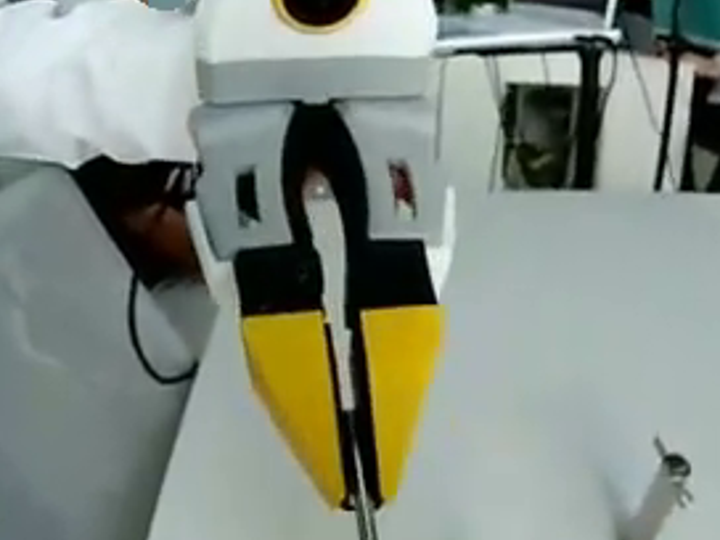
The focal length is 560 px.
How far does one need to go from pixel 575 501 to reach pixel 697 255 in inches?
13.17

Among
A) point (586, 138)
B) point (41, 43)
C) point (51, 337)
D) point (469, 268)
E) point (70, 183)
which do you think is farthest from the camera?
point (586, 138)

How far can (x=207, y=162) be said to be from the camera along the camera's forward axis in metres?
0.165

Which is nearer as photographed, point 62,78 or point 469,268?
point 62,78

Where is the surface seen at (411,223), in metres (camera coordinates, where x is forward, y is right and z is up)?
(0.157, 0.014, 0.013)

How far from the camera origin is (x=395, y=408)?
129 mm

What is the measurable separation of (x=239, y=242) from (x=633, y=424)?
0.261 metres

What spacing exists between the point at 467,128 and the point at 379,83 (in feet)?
3.717

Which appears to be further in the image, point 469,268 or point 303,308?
point 469,268

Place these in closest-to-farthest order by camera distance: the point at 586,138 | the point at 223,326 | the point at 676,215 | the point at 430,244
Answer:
the point at 430,244 < the point at 223,326 < the point at 676,215 < the point at 586,138

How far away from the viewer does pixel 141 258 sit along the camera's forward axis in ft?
2.786

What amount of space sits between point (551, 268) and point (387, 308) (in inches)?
14.01

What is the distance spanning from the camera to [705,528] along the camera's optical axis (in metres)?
0.224

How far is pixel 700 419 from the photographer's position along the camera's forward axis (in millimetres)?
291

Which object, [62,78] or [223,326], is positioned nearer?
[62,78]

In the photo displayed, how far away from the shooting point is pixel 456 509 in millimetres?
255

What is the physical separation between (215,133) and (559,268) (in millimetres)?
361

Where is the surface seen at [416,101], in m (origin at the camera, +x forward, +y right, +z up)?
(0.188, 0.020, 0.058)

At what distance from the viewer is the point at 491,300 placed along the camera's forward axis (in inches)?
16.59

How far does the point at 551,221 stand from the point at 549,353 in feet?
0.725

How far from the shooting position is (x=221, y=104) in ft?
0.576

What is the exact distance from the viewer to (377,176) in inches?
6.57

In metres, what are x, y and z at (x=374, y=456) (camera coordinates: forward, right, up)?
(0.125, 0.004, -0.043)
